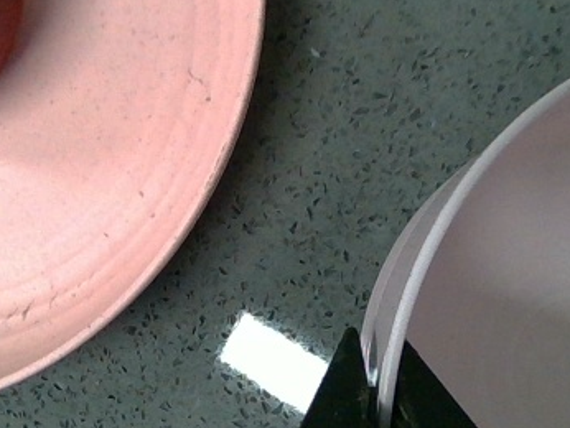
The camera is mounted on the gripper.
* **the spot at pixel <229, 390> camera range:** 0.193 meters
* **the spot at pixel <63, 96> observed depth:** 0.209 meters
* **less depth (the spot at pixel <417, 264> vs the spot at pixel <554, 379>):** The spot at pixel <417, 264>
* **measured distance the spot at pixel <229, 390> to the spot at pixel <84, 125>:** 0.093 meters
